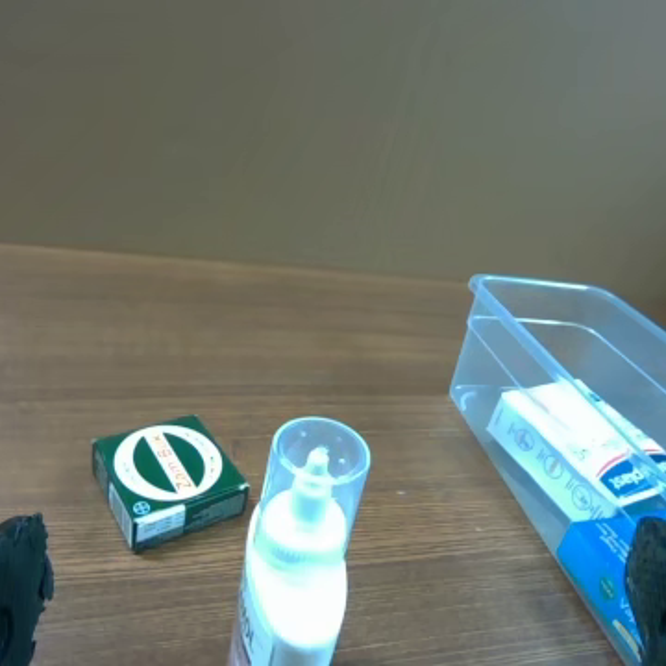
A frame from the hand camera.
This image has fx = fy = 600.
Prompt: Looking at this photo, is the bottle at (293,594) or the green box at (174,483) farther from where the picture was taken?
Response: Looks like the green box.

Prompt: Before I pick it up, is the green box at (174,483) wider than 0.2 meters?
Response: No.

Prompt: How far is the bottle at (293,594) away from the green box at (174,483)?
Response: Best guess: 149 millimeters.

